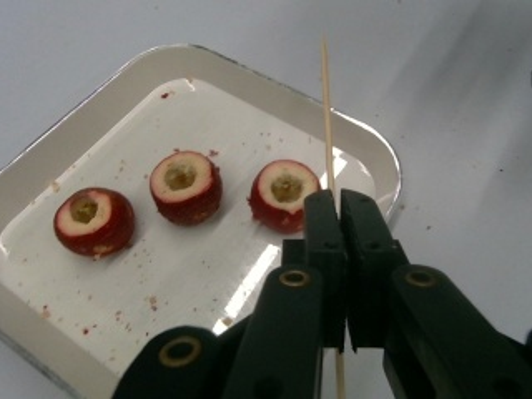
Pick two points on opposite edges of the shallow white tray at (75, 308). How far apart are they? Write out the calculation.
Actual span ≈ 15.2 cm
Edge pixels: (7, 341), (299, 93)
Span in the image = sqrt((299 - 7)^2 + (341 - 93)^2) = 383 px
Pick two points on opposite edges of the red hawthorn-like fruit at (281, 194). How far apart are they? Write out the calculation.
Actual span ≈ 3.0 cm
Edge pixels: (268, 227), (296, 161)
Span in the image = sqrt((296 - 268)^2 + (227 - 161)^2) = 72 px
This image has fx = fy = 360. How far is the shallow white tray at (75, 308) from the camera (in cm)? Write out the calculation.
Distance = focal length * actual span / span in the image = 360 * 15.2 / 383 = 14.3 cm
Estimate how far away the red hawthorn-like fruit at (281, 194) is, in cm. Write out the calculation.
Distance = focal length * actual span / span in the image = 360 * 3.0 / 72 = 15.0 cm
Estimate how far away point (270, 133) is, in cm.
18.5
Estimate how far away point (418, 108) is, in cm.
20.0
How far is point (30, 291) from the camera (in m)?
0.15
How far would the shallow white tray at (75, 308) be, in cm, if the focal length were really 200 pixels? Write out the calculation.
Distance = focal length * actual span / span in the image = 200 * 15.2 / 383 = 7.9 cm
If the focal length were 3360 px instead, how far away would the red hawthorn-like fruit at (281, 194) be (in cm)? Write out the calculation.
Distance = focal length * actual span / span in the image = 3360 * 3.0 / 72 = 140.0 cm
